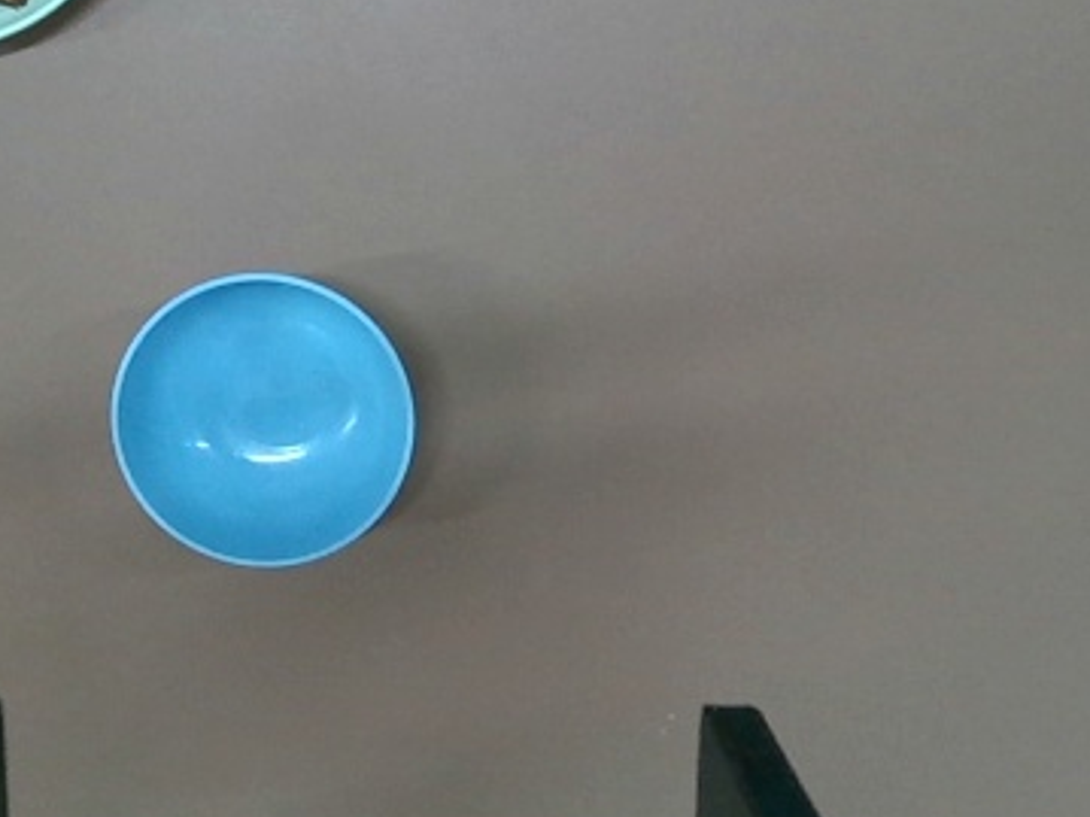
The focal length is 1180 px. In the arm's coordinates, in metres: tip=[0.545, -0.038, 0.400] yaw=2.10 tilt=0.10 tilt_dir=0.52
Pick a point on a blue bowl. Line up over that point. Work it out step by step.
Blue bowl: pixel (262, 417)
Spot straight below the gripper: (410, 257)
Offset right in the picture ≈ -0.073 m
Offset up in the picture ≈ -0.075 m
Picture right, in the arm's axes = (cos(yaw), sin(yaw)) = (cos(2.10), sin(2.10)) = (-0.505, 0.863)
Picture up, in the arm's axes = (-sin(yaw), cos(yaw)) = (-0.863, -0.505)
Move = offset right × picture right + offset up × picture up = -0.073 × (-0.505, 0.863) + (-0.075) × (-0.863, -0.505) = (0.102, -0.025) m
Goal = tip + move = (0.545, -0.038) + (0.102, -0.025) = (0.647, -0.063) m
Distance to move = √(0.102² + (-0.025)²) = 0.105 m
Lined up to begin with (within 0.02 m)? 0.105 ≥ 0.02, so no
